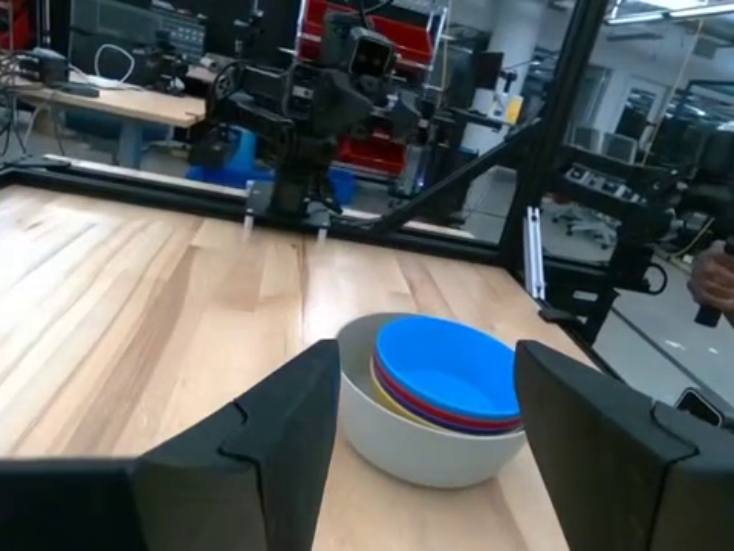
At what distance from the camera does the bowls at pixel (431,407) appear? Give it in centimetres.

It's about 31.4 cm away.

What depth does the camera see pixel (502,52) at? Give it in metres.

Maybe 4.451 m.

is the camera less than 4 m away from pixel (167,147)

yep

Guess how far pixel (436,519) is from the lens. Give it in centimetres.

Approximately 31.3 cm.

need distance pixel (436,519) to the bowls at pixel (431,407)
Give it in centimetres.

Close to 7.2 cm.

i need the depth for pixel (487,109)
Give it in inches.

It's roughly 176.8 in from the lens.

